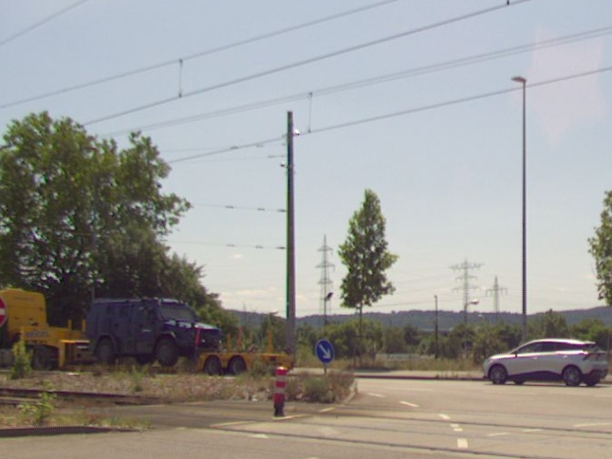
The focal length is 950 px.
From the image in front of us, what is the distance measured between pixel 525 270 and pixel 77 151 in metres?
30.1

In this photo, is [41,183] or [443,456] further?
[41,183]

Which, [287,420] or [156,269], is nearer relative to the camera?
[287,420]

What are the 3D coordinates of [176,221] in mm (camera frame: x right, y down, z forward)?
(-7680, -381, 60499)

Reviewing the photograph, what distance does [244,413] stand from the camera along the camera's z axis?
1914 centimetres

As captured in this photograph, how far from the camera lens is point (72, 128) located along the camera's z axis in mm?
60396

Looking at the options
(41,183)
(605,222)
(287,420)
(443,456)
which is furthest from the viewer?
(41,183)

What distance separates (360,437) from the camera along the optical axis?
512 inches

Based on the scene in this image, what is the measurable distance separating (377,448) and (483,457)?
5.38 ft

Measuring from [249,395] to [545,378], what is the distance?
35.3ft

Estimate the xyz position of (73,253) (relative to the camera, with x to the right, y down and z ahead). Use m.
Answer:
(-13.47, 1.53, 59.35)

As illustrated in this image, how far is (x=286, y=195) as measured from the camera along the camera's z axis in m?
47.8

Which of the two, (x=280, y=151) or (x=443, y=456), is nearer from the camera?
(x=443, y=456)

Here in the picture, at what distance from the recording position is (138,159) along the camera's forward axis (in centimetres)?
6022

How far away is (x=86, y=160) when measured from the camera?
5744 centimetres

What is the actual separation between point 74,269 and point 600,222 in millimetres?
34305

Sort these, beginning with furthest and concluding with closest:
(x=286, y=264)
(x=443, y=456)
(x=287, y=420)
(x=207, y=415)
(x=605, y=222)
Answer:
(x=286, y=264) > (x=605, y=222) > (x=207, y=415) > (x=287, y=420) > (x=443, y=456)

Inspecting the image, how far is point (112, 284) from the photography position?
5409 cm

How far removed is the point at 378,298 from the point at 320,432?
30.6 m

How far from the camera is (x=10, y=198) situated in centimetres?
5898

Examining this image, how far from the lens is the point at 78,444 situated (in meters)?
13.3

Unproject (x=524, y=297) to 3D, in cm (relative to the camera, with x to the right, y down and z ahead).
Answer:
(917, 272, 3894)

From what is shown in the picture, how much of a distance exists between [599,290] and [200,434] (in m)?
27.0
